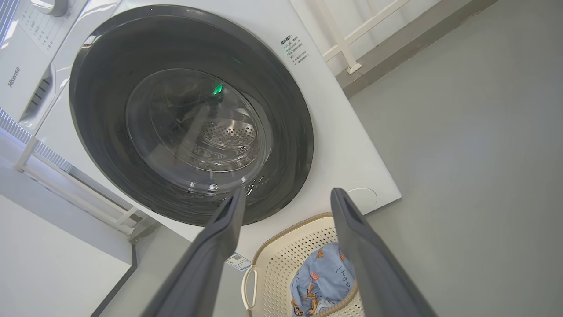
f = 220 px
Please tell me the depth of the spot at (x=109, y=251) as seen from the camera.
about 129.1 centimetres
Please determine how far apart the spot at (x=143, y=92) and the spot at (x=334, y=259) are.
about 51.1 centimetres
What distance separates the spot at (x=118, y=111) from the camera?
about 41.1 centimetres
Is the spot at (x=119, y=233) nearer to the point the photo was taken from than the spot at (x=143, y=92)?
nope
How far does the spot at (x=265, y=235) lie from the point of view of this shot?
about 62.0 centimetres
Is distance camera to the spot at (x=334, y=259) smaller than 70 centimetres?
yep
